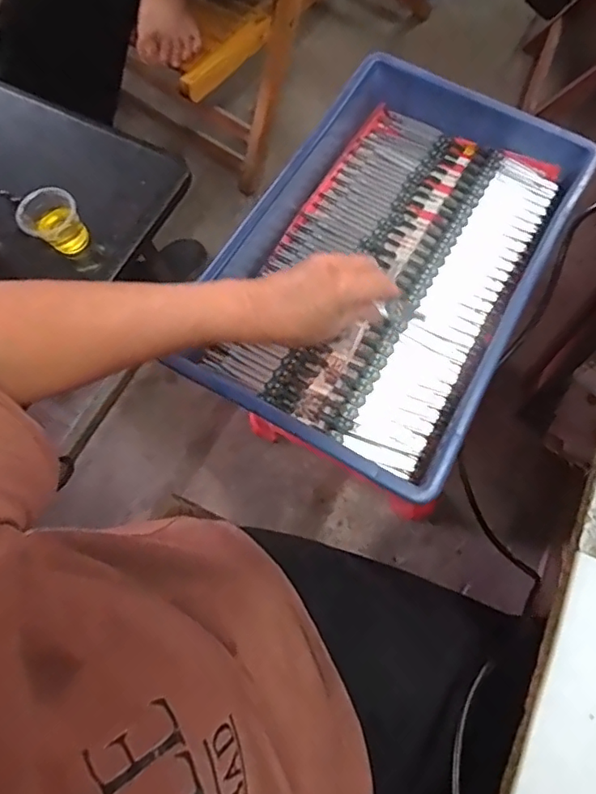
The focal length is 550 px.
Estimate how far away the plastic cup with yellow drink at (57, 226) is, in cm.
55.1
